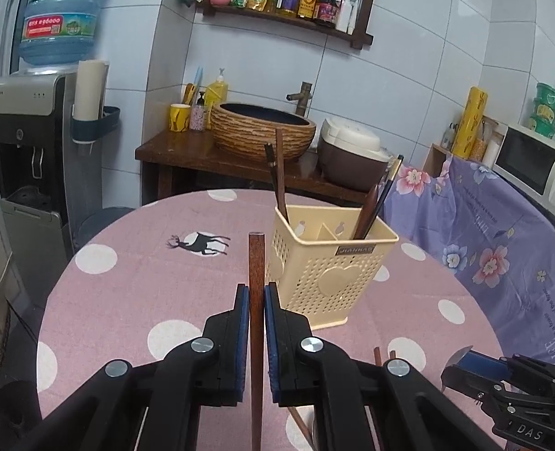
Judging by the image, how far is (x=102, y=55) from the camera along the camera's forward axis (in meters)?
0.66

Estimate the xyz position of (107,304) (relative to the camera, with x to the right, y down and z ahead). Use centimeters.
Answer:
(-21.8, 10.4, 30.1)

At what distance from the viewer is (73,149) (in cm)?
63.2

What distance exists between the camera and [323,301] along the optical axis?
33.0 cm

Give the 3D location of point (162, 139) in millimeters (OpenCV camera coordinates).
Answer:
(-410, -310, 902)

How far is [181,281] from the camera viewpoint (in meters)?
0.38

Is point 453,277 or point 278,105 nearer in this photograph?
point 453,277

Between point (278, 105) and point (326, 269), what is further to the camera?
point (278, 105)

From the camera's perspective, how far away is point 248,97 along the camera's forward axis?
3.735 ft

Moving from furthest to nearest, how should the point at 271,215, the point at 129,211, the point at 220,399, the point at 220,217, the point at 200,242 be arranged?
the point at 129,211, the point at 271,215, the point at 220,217, the point at 200,242, the point at 220,399

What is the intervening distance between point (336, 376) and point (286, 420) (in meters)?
0.24

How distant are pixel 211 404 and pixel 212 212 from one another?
514 millimetres

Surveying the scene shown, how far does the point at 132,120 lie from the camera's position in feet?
2.58

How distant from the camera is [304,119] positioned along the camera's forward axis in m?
1.03

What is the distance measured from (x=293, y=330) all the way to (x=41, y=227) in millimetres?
936

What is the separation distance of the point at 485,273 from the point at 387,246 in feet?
2.51

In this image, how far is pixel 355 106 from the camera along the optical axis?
1176mm

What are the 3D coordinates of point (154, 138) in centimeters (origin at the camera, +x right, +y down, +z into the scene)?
(-43.7, -31.2, 89.3)

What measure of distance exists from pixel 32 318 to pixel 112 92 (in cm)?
98.1

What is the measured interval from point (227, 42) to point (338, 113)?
1.944 ft

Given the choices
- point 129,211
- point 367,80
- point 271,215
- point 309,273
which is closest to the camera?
point 309,273

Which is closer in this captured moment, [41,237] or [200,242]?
[200,242]

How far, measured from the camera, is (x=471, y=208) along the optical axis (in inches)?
37.26
